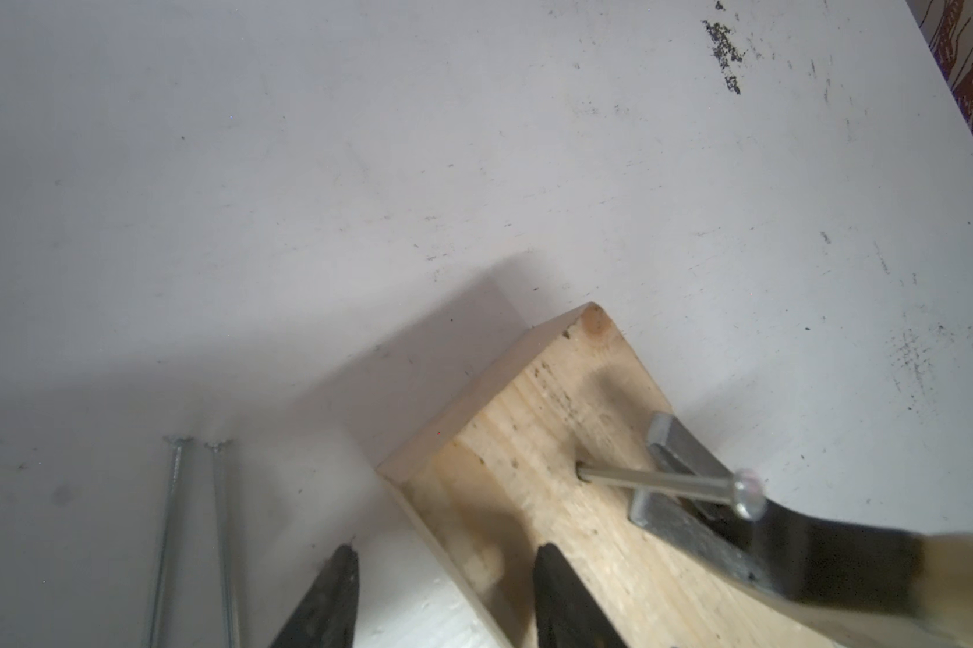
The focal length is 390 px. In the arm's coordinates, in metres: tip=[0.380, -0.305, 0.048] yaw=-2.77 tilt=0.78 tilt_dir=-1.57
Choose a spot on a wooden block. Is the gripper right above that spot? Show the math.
Wooden block: at (552, 435)
Spot straight below the gripper: (442, 562)
Error right in the image ≈ 0.029 m
Error up in the image ≈ 0.028 m
Image right, in the arm's axes = (cos(yaw), sin(yaw)) = (cos(-2.77), sin(-2.77)) = (-0.932, -0.363)
Image up, in the arm's axes = (-sin(yaw), cos(yaw)) = (0.363, -0.932)
Move = error right × image right + error up × image up = 0.029 × (-0.932, -0.363) + 0.028 × (0.363, -0.932) = (-0.017, -0.037) m
New position = tip + move = (0.380, -0.305) + (-0.017, -0.037) = (0.363, -0.342) m
Distance to move = √((-0.017)² + (-0.037)²) = 0.041 m
Lined up (within 0.02 m)? 0.041 ≥ 0.02, so no
